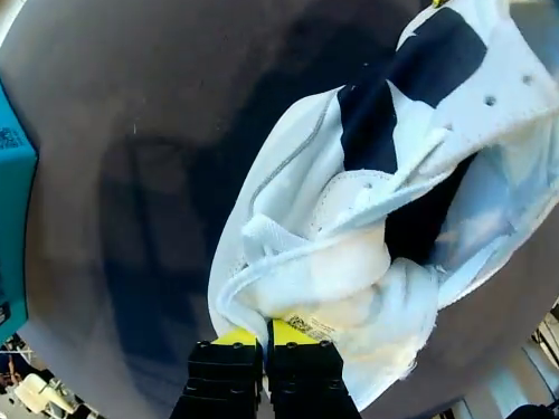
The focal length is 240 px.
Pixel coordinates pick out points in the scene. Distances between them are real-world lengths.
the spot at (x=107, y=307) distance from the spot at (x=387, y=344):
23.1 centimetres
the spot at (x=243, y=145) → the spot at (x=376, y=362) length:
14.0 centimetres
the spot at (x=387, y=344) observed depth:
9.8 centimetres
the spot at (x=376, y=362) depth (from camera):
9.9 centimetres
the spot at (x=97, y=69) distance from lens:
11.4 centimetres
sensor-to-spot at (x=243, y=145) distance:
12.9 centimetres
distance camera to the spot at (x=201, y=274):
15.0 centimetres
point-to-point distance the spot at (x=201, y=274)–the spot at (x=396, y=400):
27.1 centimetres
